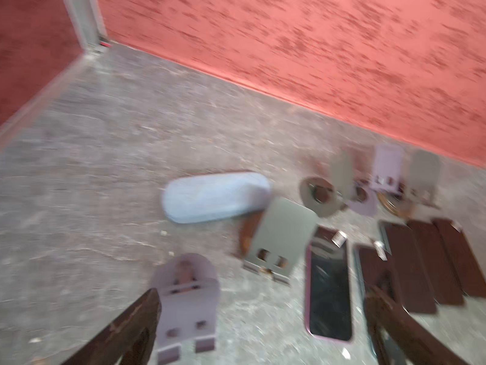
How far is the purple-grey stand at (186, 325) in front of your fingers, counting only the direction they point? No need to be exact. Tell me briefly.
0.07 m ahead.

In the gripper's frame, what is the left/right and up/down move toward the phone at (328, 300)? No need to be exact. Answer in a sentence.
Move the gripper 0.10 m right and 0.19 m down.

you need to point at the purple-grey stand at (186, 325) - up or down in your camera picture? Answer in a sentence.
Camera frame says down.

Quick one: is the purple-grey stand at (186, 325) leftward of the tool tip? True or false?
True.

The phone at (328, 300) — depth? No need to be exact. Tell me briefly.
Somewhere near 0.30 m.

